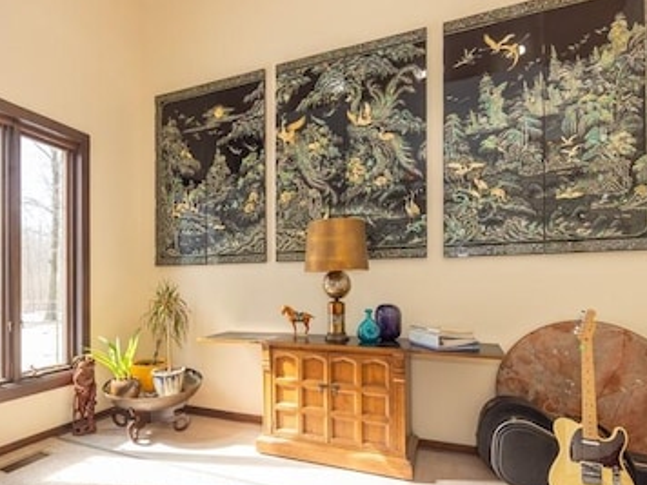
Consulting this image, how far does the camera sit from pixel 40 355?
122 inches

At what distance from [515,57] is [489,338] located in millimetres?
1942

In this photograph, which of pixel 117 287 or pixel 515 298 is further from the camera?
pixel 117 287

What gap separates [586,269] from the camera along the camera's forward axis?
3.11 meters

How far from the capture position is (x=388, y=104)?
11.6ft

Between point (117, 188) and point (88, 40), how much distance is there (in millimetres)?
1267

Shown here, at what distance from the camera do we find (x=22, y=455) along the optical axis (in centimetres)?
262

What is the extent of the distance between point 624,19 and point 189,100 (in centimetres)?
325

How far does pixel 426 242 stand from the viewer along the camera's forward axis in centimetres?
337

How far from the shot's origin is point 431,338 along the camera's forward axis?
9.37 ft

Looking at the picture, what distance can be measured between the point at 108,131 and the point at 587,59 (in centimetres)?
371

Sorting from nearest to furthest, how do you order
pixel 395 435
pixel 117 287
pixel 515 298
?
pixel 395 435 < pixel 515 298 < pixel 117 287

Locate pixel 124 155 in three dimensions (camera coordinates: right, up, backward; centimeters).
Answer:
(-196, 83, -400)

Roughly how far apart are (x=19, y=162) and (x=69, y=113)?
0.66 metres

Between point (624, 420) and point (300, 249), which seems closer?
point (624, 420)

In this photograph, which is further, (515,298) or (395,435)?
(515,298)

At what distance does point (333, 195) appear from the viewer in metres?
3.59

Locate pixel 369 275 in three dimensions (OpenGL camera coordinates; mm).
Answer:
(323, -280, -3498)

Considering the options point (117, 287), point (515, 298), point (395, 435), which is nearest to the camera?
point (395, 435)

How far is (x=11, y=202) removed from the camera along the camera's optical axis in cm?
295

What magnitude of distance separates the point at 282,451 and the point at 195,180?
249 centimetres

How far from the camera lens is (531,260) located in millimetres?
3191

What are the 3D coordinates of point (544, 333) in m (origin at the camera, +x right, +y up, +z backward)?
(1.42, -0.63, -3.09)
